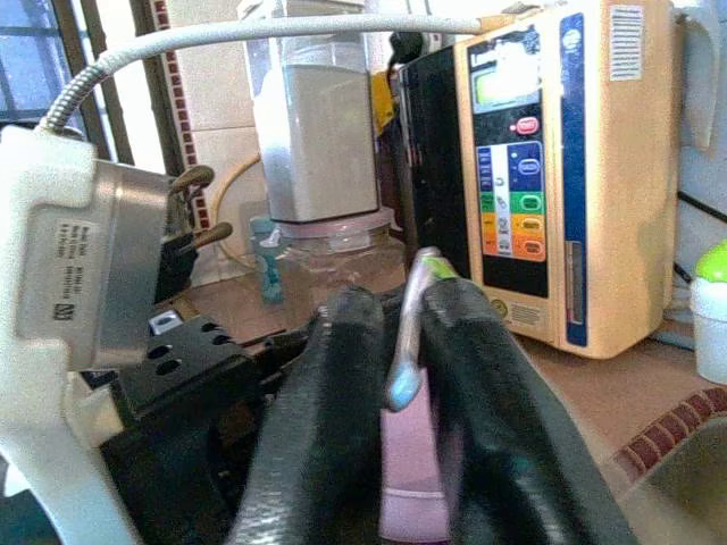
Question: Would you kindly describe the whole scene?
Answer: Two dark gripper fingers hold a thin object with a light blue tip above a countertop. Behind them are a clear container filled with something white and a cream-coloured machine with a panel of coloured buttons. A white device with a silver section and a curved hose stands on the left, near a window.

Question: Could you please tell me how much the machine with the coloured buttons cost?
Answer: Sorry, the photo can't show its price.

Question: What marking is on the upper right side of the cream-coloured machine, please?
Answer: A white label with printed lines

Question: Tell me how far into the scene pixel (x=411, y=122) sits, measured from the camera.
Answer: Relative to the camera, pixel (x=411, y=122) sits at a depth of 48.7 centimeters.

Question: Find the distance between pixel (x=341, y=340) and pixel (x=9, y=380).
Answer: Pixel (x=341, y=340) and pixel (x=9, y=380) are 5.4 centimeters apart.

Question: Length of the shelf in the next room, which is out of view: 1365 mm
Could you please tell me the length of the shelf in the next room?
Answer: The shelf in the next room is 1365 mm long.

Question: The point at (x=410, y=323) is how far from the camera?
Answer: The point at (x=410, y=323) sits 9.7 centimeters from the camera.

